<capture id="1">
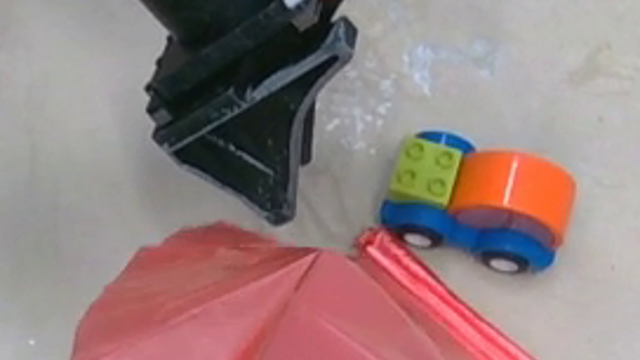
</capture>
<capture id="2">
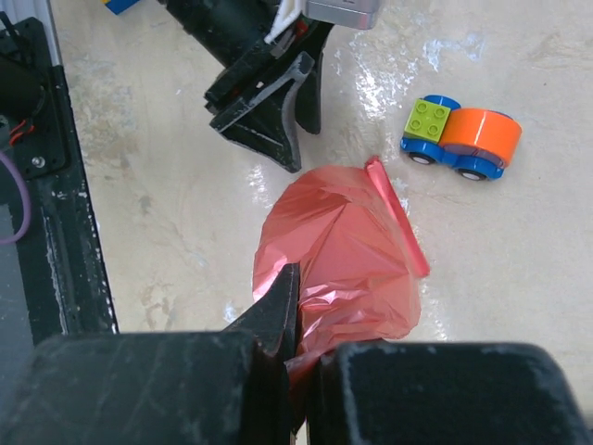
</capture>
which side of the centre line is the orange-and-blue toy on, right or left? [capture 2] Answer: right
